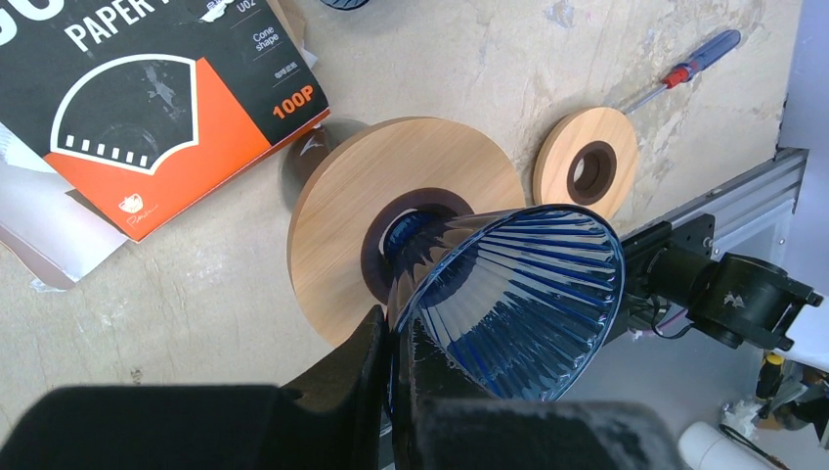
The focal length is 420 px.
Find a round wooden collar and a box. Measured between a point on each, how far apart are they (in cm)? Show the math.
Round wooden collar: pixel (424, 164), depth ≈ 17.9 cm
Box: pixel (159, 90), depth ≈ 20.2 cm
Offset across the image ≈ 13.5 cm
Depth offset = 20.2 − 17.9 = 2.3 cm
Total distance = √(offset across the image² + depth offset²) = √(13.5² + 2.3²) = 13.7 cm
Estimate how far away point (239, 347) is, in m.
0.324
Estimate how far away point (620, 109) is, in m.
0.412
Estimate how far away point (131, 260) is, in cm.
27.1
